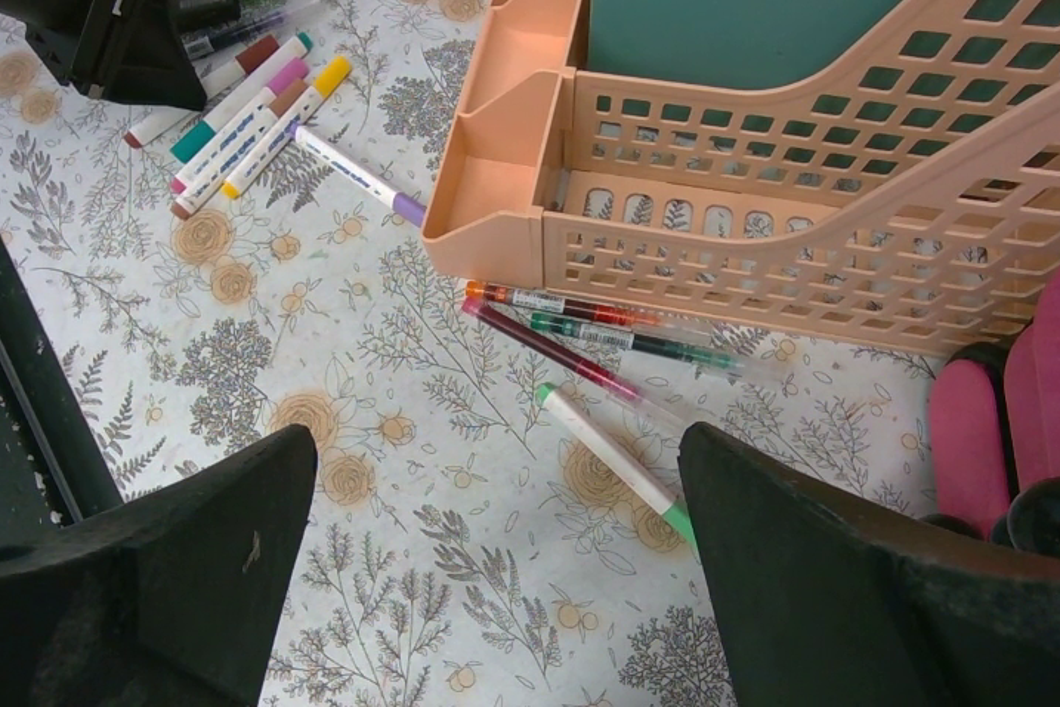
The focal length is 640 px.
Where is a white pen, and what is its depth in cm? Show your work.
Pixel: (274, 141)
Edges: (226, 194), (346, 60)
Apparent size = √((346 − 226)² + (194 − 60)²) = 180 px
Physical size ≈ 12.2 cm
Distance from the camera = focal length × physical size ÷ apparent size = 640 × 12.2 ÷ 180 = 43.4 cm
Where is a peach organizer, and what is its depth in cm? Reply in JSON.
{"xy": [861, 204], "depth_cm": 23.5}
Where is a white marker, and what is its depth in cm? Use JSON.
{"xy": [155, 123], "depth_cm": 43.7}
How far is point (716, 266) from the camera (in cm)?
30.6
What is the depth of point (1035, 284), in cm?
25.9
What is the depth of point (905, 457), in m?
0.334
